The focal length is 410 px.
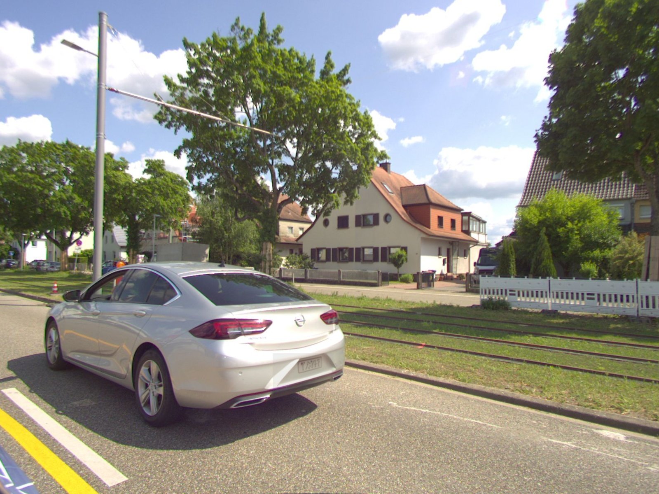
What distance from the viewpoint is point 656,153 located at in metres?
13.9

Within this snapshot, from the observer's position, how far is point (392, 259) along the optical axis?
31.0 m

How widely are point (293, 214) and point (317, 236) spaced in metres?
10.3

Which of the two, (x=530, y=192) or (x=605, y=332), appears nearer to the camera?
(x=605, y=332)

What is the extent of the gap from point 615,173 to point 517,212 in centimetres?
1490

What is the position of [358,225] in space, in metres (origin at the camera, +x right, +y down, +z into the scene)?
(2.50, -1.76, 35.23)

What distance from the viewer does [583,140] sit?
11665mm

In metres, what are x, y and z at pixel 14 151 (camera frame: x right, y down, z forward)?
(-31.19, -9.19, 39.72)

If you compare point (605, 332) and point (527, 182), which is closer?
point (605, 332)

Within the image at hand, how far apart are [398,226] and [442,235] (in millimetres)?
3675

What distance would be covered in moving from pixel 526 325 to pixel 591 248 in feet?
44.9

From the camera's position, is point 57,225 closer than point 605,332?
No

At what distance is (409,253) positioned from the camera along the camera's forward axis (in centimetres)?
3206

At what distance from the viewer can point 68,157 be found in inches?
1694

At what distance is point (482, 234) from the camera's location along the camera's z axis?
4098cm

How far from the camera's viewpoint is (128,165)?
3300cm

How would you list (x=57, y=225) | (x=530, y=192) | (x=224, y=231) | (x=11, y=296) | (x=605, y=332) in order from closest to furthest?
(x=605, y=332) → (x=11, y=296) → (x=530, y=192) → (x=224, y=231) → (x=57, y=225)

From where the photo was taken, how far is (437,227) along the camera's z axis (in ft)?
111

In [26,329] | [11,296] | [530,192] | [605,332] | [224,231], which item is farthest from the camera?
[224,231]

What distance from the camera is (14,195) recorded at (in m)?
45.3

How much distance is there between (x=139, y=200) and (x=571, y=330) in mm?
29432

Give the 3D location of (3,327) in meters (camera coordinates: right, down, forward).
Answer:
(-7.43, 1.78, 9.16)

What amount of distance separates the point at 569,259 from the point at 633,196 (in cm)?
680
